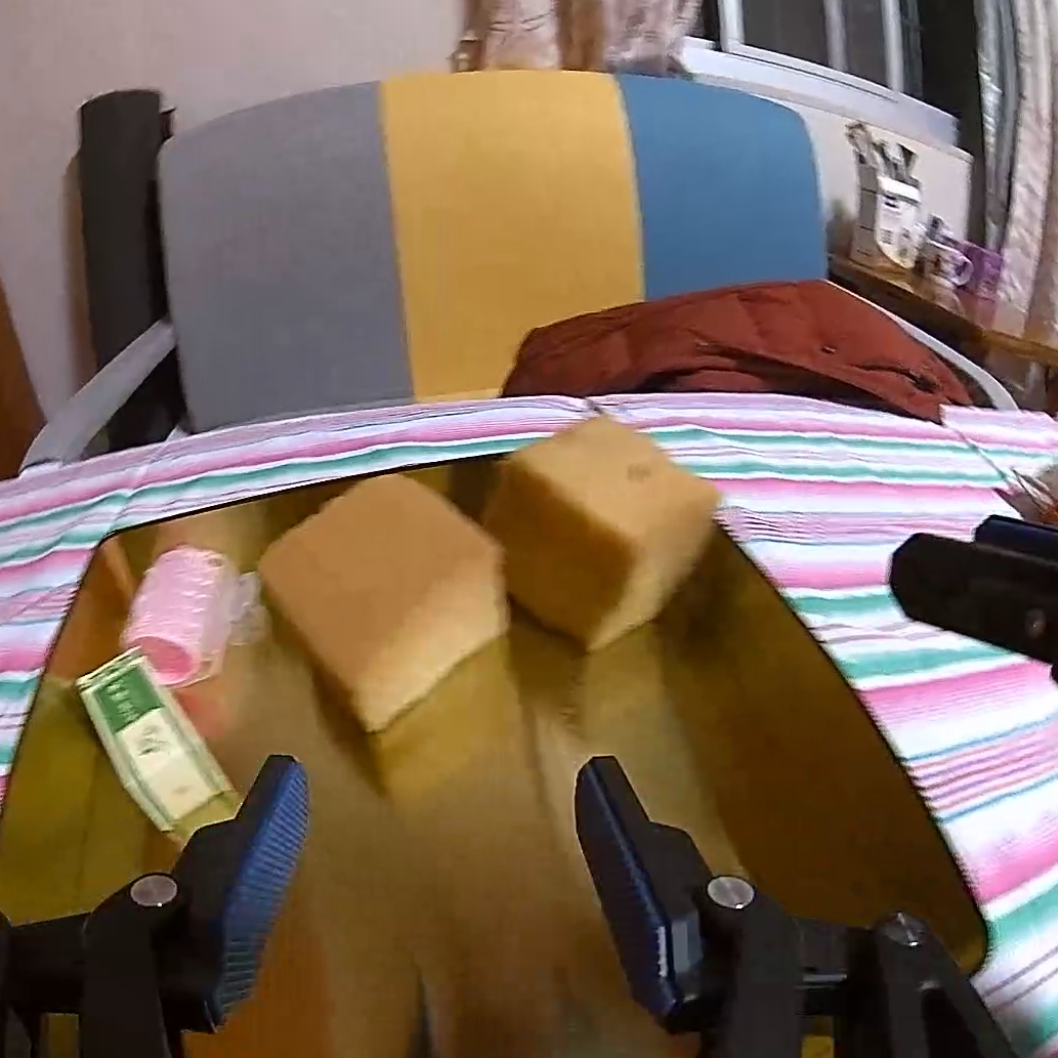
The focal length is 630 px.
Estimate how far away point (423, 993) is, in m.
0.159
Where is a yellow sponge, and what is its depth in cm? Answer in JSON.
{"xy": [598, 525], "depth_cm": 21.4}
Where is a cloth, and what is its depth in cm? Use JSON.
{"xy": [814, 340], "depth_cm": 46.1}
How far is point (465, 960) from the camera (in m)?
0.166
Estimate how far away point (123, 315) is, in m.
0.924
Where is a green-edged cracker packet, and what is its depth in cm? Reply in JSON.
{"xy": [160, 756], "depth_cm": 19.3}
